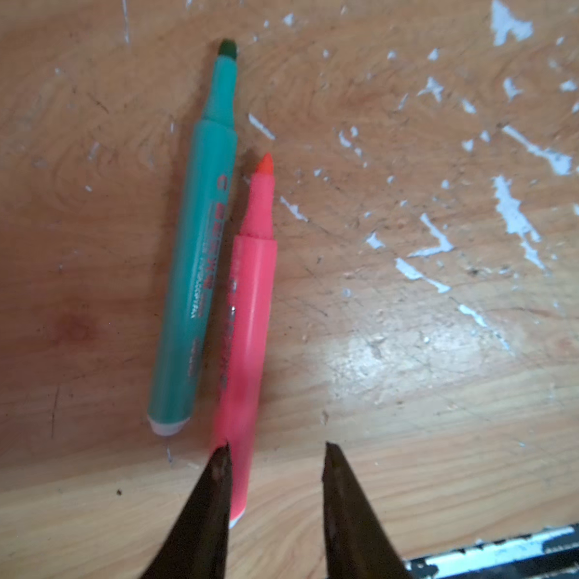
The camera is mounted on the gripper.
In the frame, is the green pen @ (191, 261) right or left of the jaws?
left
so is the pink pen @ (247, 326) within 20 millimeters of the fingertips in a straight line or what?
no
